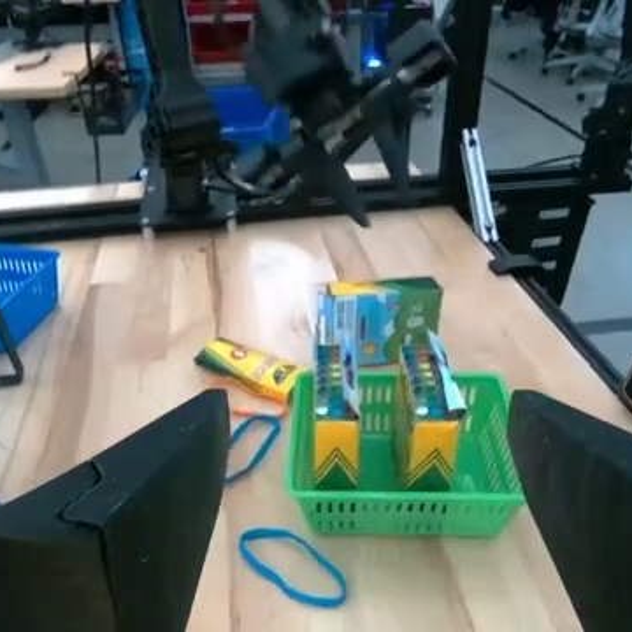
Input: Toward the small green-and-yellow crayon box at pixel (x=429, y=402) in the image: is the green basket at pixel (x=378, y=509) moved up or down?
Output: Up.
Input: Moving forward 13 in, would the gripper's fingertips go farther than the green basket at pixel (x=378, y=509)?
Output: Yep.
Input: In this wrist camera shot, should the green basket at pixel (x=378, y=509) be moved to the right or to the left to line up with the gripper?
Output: Left.
